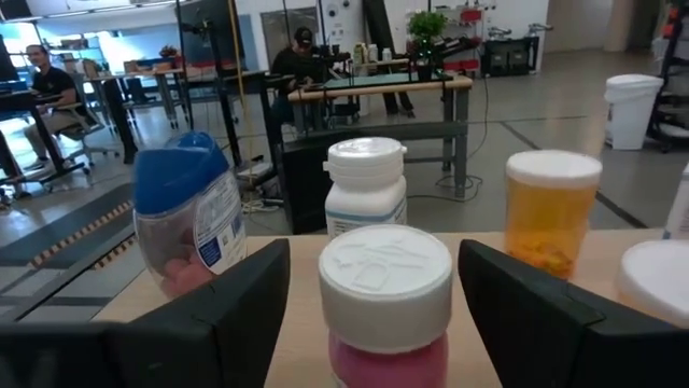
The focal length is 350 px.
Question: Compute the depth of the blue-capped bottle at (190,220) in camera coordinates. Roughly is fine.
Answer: Approximately 18 cm.

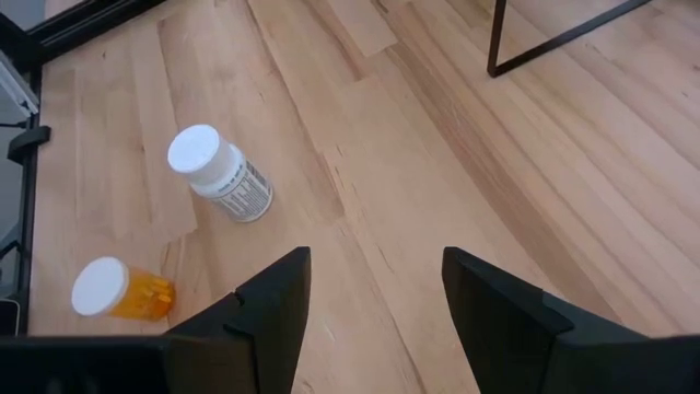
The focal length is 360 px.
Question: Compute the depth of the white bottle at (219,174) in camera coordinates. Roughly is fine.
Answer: Approximately 28 cm.

